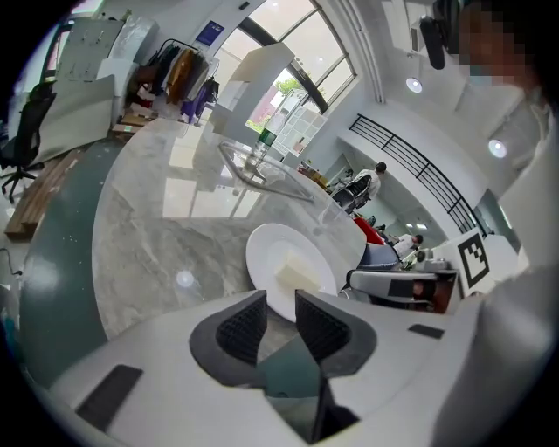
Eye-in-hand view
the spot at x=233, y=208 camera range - 196 mm.
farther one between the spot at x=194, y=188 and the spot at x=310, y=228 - The spot at x=310, y=228.
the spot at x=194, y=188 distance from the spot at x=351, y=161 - 6788 mm.
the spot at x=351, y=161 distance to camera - 5336 mm.
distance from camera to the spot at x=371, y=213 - 5909 mm.
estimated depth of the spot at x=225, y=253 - 133 mm.
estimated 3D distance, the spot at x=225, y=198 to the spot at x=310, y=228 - 211 mm.
